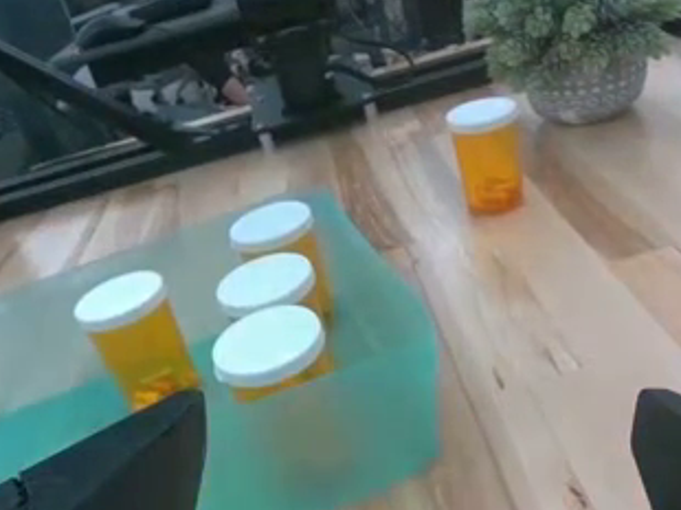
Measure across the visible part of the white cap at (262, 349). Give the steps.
True size: about 4.3 cm
Edge pixels: (216, 369), (321, 324)
Size in the image = sqrt((321 - 216)^2 + (369 - 324)^2) = 114 px
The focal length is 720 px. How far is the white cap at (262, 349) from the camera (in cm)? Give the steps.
Distance from the camera = focal length * true size / size in the image = 720 * 4.3 / 114 = 27.2 cm
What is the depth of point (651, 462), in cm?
10.1
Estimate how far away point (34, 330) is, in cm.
39.3
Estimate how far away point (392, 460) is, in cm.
28.6
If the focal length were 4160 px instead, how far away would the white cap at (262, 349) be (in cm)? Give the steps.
Distance from the camera = focal length * true size / size in the image = 4160 * 4.3 / 114 = 156.9 cm
